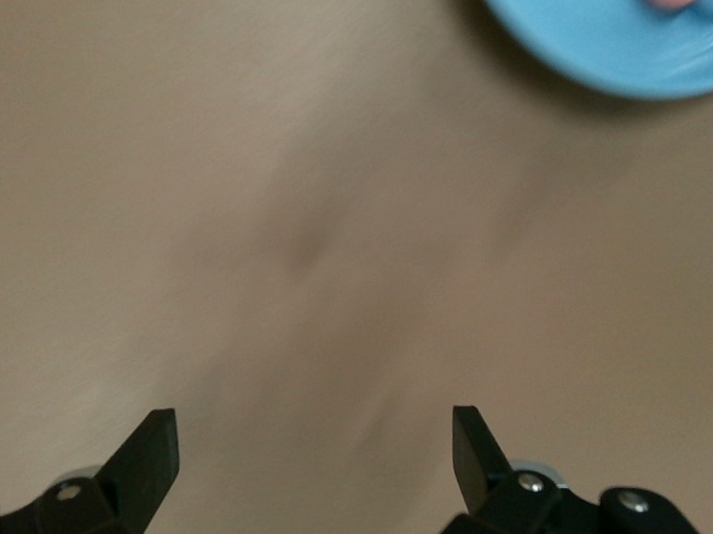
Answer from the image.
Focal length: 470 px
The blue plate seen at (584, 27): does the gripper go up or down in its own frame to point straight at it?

You'd move up.

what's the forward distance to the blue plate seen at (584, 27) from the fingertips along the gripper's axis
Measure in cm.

I'd say 6.4 centimetres.

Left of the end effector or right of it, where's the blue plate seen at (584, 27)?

Right, no doubt.

